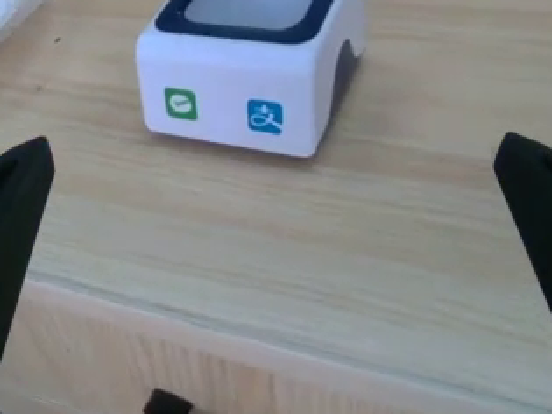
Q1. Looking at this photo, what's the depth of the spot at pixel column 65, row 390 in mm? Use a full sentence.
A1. The camera's distance to the spot at pixel column 65, row 390 comes out to 375 millimeters.

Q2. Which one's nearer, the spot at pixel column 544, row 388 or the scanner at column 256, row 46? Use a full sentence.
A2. The nearer to the camera, of the spot at pixel column 544, row 388 and the scanner at column 256, row 46, is the spot at pixel column 544, row 388.

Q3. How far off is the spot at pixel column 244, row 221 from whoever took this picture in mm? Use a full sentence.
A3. The estimated depth of the spot at pixel column 244, row 221 from the camera is 274 millimeters.

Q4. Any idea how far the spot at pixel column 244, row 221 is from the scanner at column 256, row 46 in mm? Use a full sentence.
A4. The distance separating the spot at pixel column 244, row 221 and the scanner at column 256, row 46 is roughly 83 millimeters.

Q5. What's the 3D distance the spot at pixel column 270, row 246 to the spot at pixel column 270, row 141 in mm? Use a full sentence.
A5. A string stretched from the spot at pixel column 270, row 246 to the spot at pixel column 270, row 141 would measure 56 millimeters.

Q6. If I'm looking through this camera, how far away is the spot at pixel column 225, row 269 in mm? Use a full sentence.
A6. In camera coordinates, the spot at pixel column 225, row 269 has a depth of 256 millimeters.

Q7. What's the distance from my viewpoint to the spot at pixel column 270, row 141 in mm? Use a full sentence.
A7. Looking through the camera, the spot at pixel column 270, row 141 is about 287 millimeters away.

